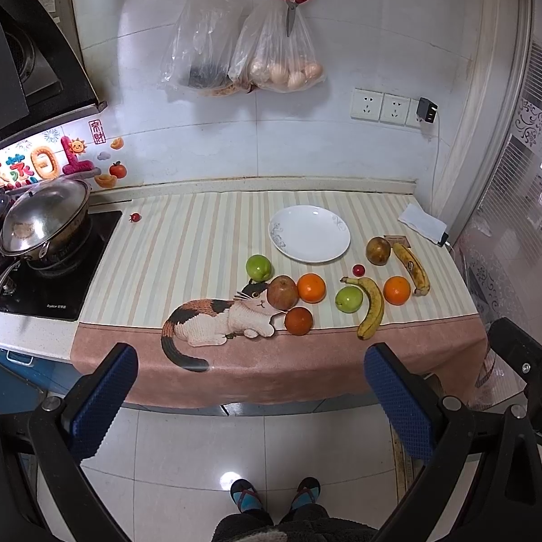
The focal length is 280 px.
Suppose the big orange at pixel [311, 288] and the white oval plate at pixel [306, 233] traded containers that were each made to measure. Which would end up not fitting, the big orange at pixel [311, 288] or the white oval plate at pixel [306, 233]?
the white oval plate
Scanned at equal distance, which of the white oval plate at pixel [306, 233] or the big orange at pixel [311, 288] would fill fewer pixels of a time-of-flight sensor's image?
the big orange
